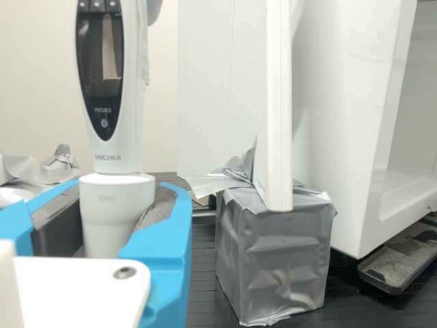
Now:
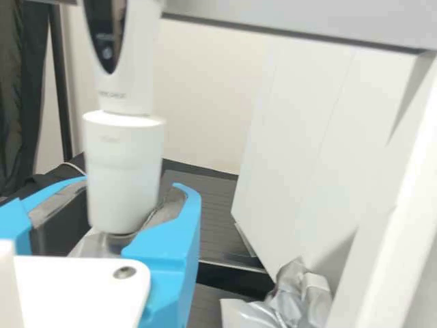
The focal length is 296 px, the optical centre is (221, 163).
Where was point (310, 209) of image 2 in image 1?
[234, 118]
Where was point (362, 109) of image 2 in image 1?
[249, 27]
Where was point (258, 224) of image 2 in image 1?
[199, 166]
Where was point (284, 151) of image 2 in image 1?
[206, 92]
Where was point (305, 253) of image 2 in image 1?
[238, 153]
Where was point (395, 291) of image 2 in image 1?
[279, 57]
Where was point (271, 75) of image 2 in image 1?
[184, 43]
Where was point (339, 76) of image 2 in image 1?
[230, 15]
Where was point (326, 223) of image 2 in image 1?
[246, 118]
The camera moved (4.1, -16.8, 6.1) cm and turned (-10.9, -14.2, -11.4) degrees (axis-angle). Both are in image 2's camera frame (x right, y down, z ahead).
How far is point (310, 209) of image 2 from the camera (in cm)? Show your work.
Same point in image 1: (234, 118)
Lens distortion: small
With the camera's turn undone = (234, 118) rotated by (10.9, 14.2, 11.4) degrees = (328, 66)
Shift in y = 66 - 209 = -143 px
Pixels from centre = 66 - 163 = -97 px
Depth = (focal length × move down - pixels from centre × move ahead) / shift = (296 × (-16.8) - (-97) × 6.1) / (-143) = (-4972.8 - (-591.7)) / (-143) = -4381.1 / (-143) = 30.6 cm
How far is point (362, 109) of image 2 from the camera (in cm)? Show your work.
Same point in image 1: (249, 27)
Lens distortion: small
With the camera's turn undone = (249, 27) rotated by (10.9, 14.2, 11.4) degrees = (373, -44)
Shift in y = -44 - 109 = -153 px
Pixels from centre = -44 - 163 = -207 px
Depth = (focal length × move down - pixels from centre × move ahead) / shift = (296 × (-16.8) - (-207) × 6.1) / (-153) = (-4972.8 - (-1262.7)) / (-153) = -3710.1 / (-153) = 24.2 cm
